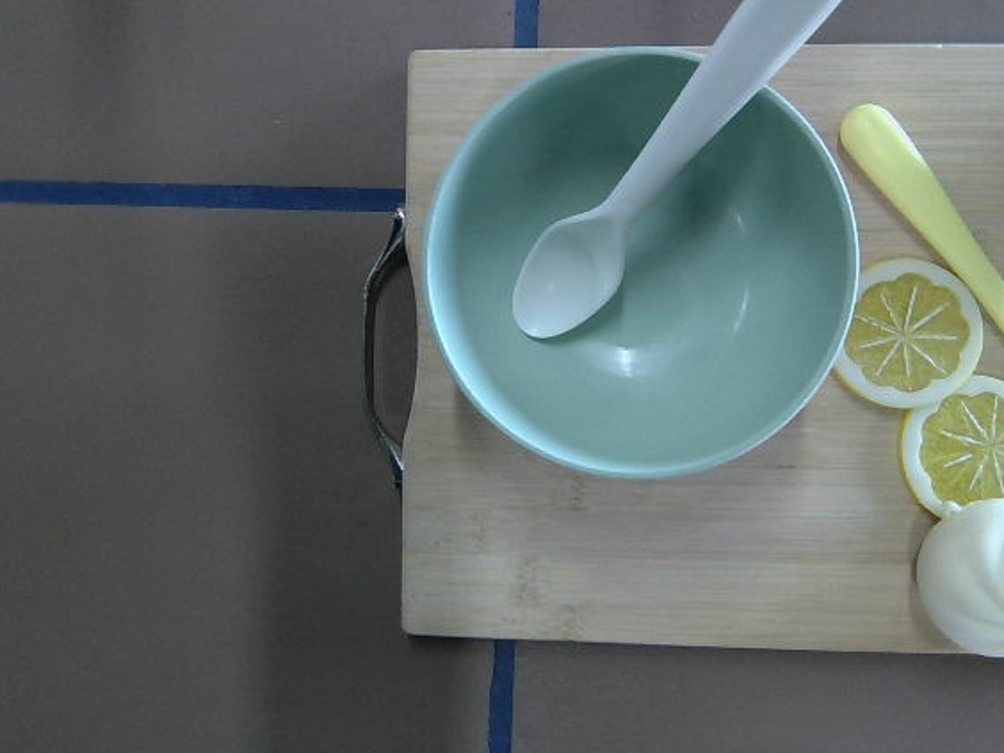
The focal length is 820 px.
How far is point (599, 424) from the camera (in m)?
0.29
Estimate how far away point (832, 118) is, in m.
0.33
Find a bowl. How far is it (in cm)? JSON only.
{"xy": [636, 255], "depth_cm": 31.0}
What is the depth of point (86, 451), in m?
0.36
